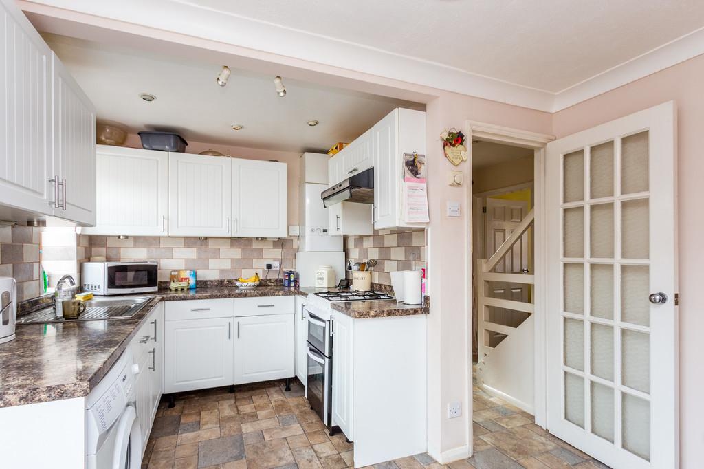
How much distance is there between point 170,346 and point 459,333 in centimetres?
233

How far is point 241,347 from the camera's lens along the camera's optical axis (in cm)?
331

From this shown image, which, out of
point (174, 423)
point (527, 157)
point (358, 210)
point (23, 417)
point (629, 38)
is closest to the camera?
point (23, 417)

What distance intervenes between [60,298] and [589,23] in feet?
9.89

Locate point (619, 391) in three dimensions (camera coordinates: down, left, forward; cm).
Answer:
(90, -154, 214)

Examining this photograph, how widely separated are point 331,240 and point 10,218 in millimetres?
2541

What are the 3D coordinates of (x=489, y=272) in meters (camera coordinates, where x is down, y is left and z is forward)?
(0.36, -1.30, 3.52)

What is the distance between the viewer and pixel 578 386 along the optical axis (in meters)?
2.41

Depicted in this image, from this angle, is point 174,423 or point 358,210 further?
point 358,210

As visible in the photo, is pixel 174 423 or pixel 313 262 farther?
pixel 313 262

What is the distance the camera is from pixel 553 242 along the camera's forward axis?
2.57 metres

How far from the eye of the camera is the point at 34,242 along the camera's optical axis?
2299mm

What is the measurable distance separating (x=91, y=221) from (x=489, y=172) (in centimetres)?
403

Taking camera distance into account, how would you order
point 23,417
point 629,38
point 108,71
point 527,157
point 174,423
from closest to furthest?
point 23,417 → point 629,38 → point 108,71 → point 174,423 → point 527,157

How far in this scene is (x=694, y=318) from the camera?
1889 millimetres

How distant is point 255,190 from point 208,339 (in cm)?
144

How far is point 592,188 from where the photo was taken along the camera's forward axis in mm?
2332

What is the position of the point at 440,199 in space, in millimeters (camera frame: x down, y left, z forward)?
(-223, -556, 2336)

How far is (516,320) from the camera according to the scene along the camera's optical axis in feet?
12.4

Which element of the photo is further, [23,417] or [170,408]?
[170,408]

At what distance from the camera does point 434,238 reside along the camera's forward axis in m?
2.35

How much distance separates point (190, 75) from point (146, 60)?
25 centimetres

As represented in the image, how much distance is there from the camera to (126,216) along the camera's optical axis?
3230 mm
